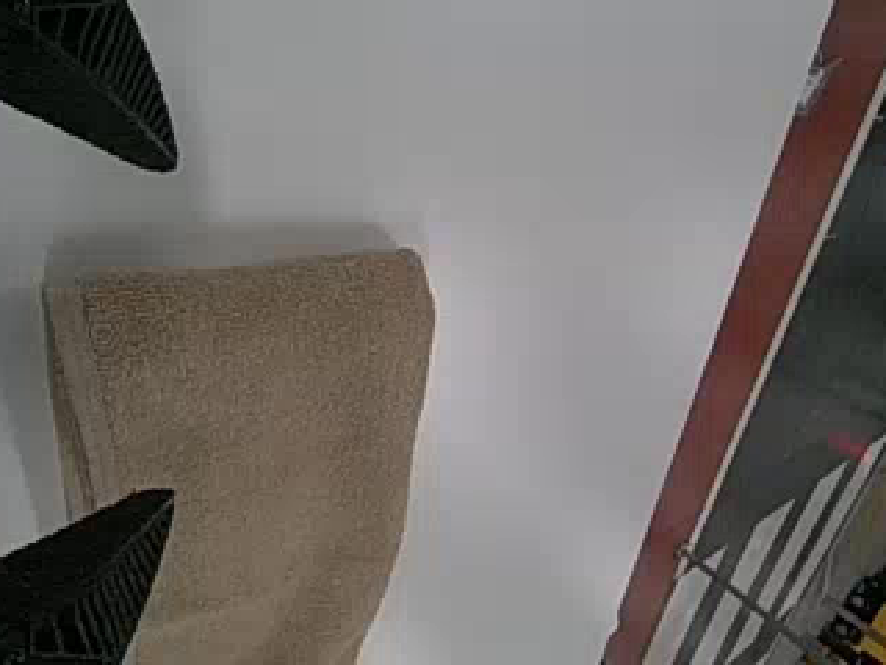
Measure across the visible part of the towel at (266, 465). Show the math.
Physical span: about 16.7 cm
Edge pixels: (65, 480), (411, 455)
Span in pixels = sqrt((411 - 65)^2 + (480 - 455)^2) = 347 px
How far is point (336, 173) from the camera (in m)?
0.266
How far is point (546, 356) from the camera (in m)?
0.417
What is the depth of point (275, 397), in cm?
27.2
